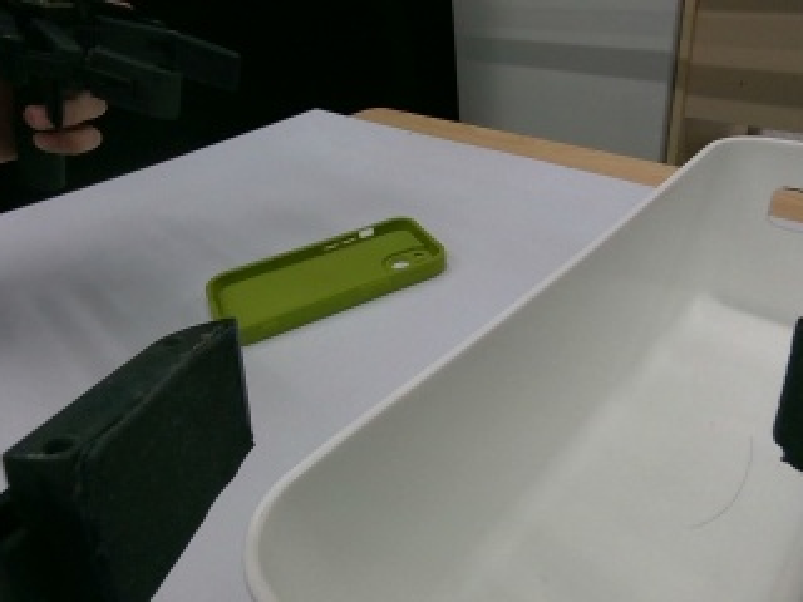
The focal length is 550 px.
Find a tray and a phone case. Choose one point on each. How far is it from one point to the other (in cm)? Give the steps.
Tray: pixel (563, 472), depth ≈ 22.5 cm
Phone case: pixel (282, 292), depth ≈ 36.0 cm
Gap in the image plane ≈ 17.8 cm
Depth gap = 36.0 - 22.5 = 13.5 cm
Distance = √(gap in the image plane² + depth gap²) = √(17.8² + 13.5²) = 22.3 cm
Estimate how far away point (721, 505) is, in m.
0.206
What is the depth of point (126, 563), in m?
0.062
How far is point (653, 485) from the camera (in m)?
0.216
